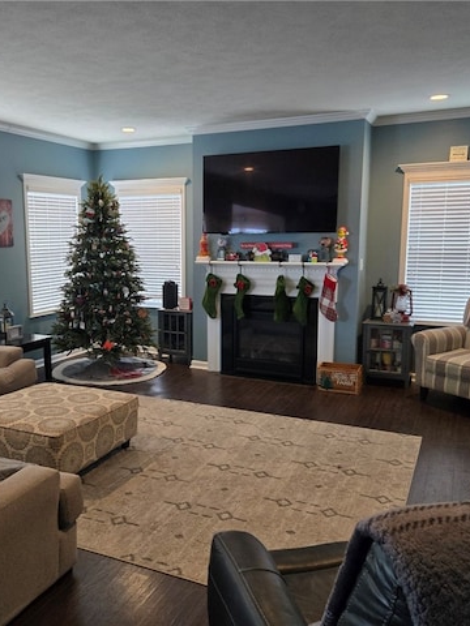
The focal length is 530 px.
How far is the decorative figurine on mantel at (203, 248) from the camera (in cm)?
601.6
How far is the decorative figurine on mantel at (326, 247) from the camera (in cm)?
546.9
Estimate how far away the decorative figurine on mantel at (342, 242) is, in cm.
532.8
